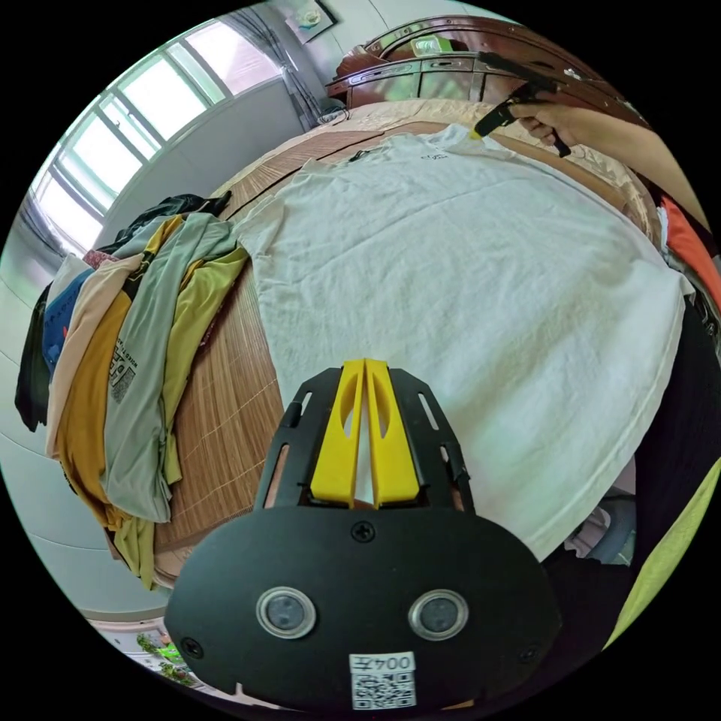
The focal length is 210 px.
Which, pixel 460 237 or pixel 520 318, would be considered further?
pixel 460 237

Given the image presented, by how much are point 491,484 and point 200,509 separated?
0.376 meters

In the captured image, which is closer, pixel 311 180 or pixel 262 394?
pixel 262 394

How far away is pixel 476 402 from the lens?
169 millimetres

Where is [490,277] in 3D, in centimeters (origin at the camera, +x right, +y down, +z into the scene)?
(14.1, -10.1, 20.1)

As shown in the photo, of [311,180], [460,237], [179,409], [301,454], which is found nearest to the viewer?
[301,454]

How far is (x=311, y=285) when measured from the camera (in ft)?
0.909

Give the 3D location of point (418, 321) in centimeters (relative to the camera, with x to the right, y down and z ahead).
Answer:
(5.6, -4.7, 21.1)

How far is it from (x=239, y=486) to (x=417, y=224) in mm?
422

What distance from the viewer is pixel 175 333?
29.7 cm

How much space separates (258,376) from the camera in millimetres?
255

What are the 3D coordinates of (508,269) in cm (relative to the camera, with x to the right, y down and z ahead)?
(16.7, -11.4, 19.6)

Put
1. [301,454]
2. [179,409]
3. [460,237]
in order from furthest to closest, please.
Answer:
[179,409] → [460,237] → [301,454]

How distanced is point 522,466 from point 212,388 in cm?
39.9

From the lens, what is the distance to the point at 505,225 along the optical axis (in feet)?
0.714

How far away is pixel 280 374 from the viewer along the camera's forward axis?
0.235m

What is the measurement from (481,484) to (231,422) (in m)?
0.293

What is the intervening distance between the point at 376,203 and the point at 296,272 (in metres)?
0.191

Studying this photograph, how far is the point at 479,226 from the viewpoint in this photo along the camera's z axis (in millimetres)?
229

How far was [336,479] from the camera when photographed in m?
0.064

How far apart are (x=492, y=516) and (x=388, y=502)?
14.6 cm

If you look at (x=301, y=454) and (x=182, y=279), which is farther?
(x=182, y=279)

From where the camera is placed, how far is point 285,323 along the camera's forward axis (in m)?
0.257
